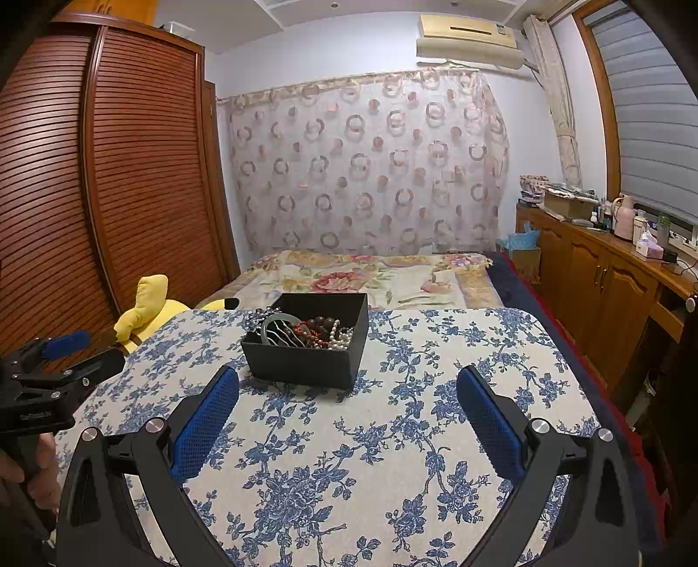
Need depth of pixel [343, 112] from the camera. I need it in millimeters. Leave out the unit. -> 1749
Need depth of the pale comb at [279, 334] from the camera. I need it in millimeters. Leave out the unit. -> 331
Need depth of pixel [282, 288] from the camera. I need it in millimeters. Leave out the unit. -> 1234
